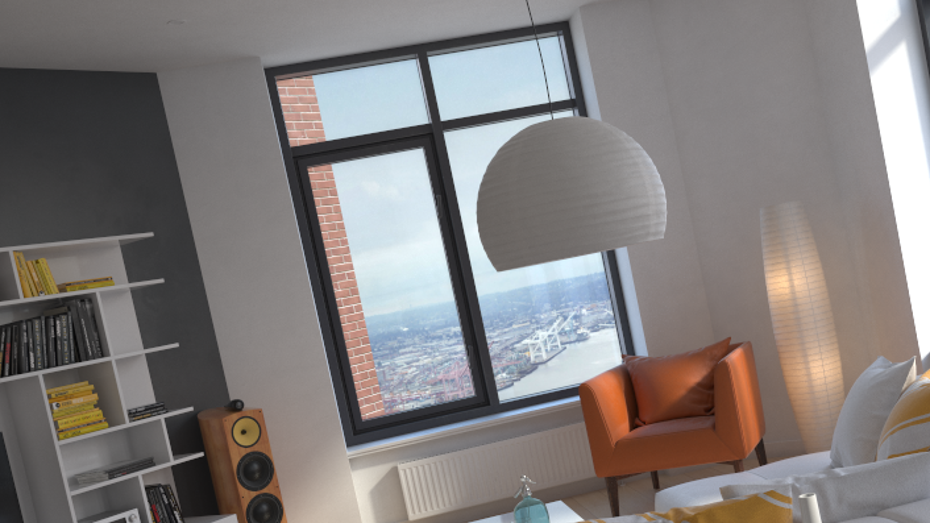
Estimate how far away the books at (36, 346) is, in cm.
570.8
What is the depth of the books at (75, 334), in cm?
592.0
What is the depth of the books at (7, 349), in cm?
555.3
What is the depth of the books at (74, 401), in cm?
585.1
